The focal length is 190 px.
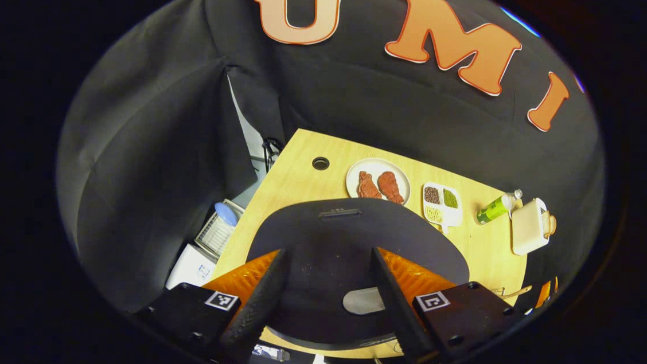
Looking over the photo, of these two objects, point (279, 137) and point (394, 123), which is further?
point (279, 137)

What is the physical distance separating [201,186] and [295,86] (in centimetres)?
68.2

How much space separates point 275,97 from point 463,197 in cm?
90.9

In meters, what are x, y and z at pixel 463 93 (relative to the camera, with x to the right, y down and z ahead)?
(0.385, -0.279, 0.338)

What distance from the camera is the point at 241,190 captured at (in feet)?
3.934

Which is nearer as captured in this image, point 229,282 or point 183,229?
point 229,282

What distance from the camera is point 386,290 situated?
97 mm

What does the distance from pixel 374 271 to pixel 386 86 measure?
531 millimetres

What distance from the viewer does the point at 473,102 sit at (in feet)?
1.138

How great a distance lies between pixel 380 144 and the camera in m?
0.668

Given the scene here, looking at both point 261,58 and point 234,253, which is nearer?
point 234,253

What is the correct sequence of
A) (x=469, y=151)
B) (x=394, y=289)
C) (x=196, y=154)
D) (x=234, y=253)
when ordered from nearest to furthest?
(x=394, y=289) → (x=234, y=253) → (x=469, y=151) → (x=196, y=154)

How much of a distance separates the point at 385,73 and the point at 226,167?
936mm

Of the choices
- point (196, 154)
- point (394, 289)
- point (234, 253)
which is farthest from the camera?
point (196, 154)

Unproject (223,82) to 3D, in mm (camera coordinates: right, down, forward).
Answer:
(-425, -475, 582)

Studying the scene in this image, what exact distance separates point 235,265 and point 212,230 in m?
0.747

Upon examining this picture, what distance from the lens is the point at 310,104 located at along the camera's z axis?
24.93 inches

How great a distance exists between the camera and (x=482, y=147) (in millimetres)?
445

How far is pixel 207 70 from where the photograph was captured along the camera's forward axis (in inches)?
18.22

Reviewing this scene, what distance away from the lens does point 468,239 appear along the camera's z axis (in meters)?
0.426

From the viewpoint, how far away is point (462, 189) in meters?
0.547

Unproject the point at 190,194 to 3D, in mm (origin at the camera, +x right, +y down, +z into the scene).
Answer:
(-623, 67, 691)

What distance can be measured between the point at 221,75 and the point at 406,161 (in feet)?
2.740
